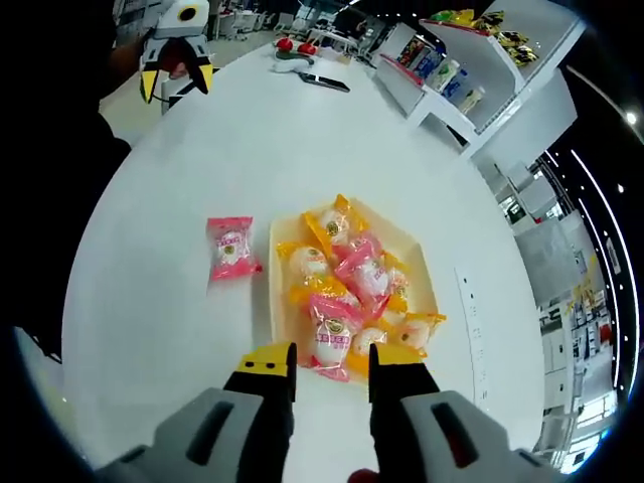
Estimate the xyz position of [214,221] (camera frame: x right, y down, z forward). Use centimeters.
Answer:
(-12.0, -2.1, 19.4)

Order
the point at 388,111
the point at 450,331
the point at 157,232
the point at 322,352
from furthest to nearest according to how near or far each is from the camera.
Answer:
the point at 388,111 > the point at 450,331 > the point at 157,232 > the point at 322,352

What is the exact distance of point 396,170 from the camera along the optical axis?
0.419 metres

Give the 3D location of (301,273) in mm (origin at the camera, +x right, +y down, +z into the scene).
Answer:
(-27, 28, 189)

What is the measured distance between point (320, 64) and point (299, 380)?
3.507ft

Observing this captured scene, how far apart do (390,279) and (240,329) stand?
15.2 cm

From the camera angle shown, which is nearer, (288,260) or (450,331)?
(288,260)

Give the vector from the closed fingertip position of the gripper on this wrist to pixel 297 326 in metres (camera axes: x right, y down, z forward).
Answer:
(-0.040, 0.015, 0.038)

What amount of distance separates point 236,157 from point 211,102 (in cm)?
19.4

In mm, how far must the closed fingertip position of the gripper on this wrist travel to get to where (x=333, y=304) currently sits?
44

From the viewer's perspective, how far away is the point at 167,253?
16.5 centimetres

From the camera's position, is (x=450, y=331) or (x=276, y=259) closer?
(x=276, y=259)

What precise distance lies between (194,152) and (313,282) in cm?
24.4

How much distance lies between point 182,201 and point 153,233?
5.2cm

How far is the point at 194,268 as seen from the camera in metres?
0.173

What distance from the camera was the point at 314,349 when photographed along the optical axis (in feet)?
0.469

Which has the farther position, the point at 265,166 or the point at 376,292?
the point at 265,166

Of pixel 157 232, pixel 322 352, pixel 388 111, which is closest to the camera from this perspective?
pixel 322 352

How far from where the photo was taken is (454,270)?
1.114 ft

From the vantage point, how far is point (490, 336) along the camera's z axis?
0.304 meters

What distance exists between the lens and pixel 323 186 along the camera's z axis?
0.297 metres

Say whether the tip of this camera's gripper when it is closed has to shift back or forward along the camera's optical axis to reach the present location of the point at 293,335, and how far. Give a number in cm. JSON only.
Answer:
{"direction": "forward", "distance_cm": 3.2}

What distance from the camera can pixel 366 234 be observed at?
24.2 cm

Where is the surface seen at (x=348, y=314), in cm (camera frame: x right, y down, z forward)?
(1.4, 6.0, 16.8)

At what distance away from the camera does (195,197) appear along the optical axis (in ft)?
0.676

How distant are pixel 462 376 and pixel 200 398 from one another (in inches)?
13.66

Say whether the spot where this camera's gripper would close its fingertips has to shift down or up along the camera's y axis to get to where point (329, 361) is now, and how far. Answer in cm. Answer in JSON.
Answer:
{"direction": "down", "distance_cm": 3.4}
